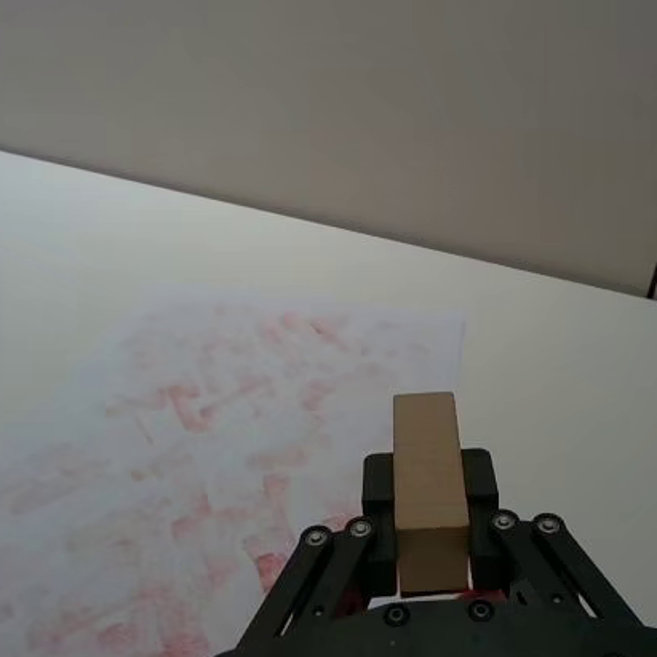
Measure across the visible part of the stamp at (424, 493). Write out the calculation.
Physical span: about 1.8 cm
Opposite edges: (393, 495), (466, 492)
Apparent span = sqrt((466 - 393)^2 + (495 - 492)^2) = 73 px
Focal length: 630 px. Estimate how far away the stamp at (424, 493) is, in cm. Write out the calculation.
Depth = focal length * physical span / apparent span = 630 * 1.8 / 73 = 15.5 cm
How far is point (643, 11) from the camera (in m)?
0.39
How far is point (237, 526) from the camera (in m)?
0.26
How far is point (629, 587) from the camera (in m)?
0.26
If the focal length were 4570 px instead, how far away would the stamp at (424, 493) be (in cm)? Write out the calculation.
Depth = focal length * physical span / apparent span = 4570 * 1.8 / 73 = 112.7 cm
